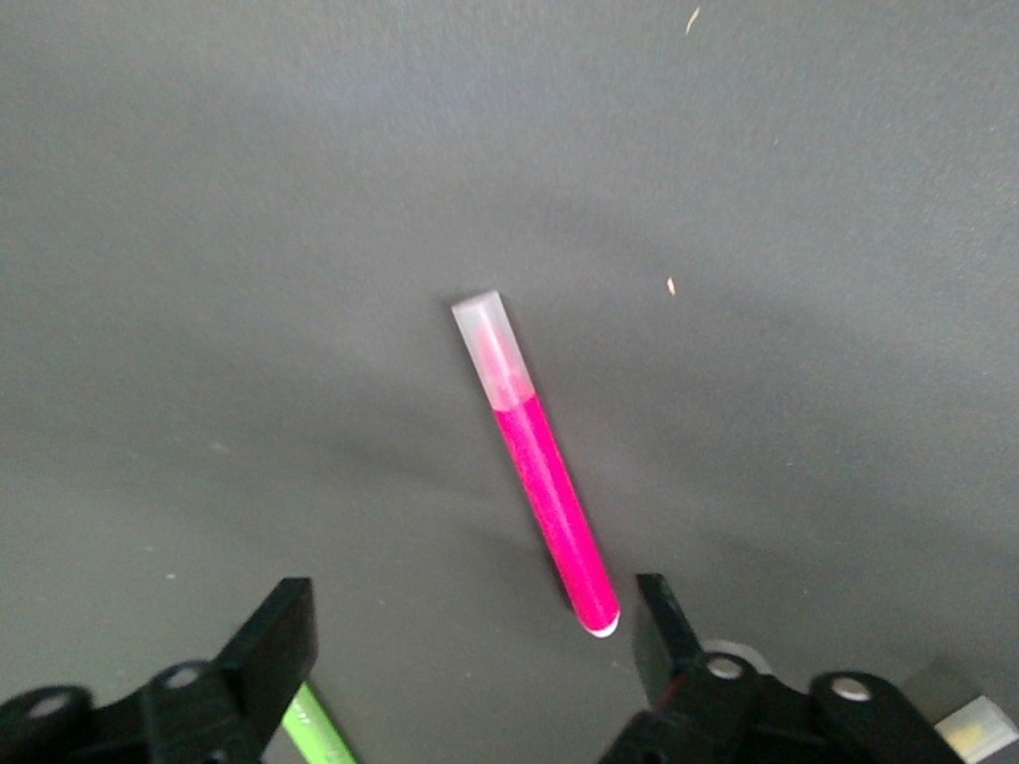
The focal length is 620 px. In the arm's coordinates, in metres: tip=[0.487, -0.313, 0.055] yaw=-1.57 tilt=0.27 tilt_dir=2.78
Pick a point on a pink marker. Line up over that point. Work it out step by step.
Pink marker: at (483, 322)
Where the gripper would land: (502, 500)
Error right in the image ~ -0.003 m
Error up in the image ~ 0.068 m
Image right, in the arm's axes = (cos(yaw), sin(yaw)) = (cos(-1.57), sin(-1.57)) = (0.001, -1.000)
Image up, in the arm's axes = (-sin(yaw), cos(yaw)) = (1.000, 0.001)
Move = error right * image right + error up * image up = -0.003 * (0.001, -1.000) + 0.068 * (1.000, 0.001) = (0.068, 0.003) m
Goal = tip + move = (0.487, -0.313) + (0.068, 0.003) = (0.555, -0.310) m
Distance to move = sqrt(0.068**2 + 0.003**2) = 0.068 m
Lined up before moving (within 0.02 m)? 0.068 >= 0.02, so no
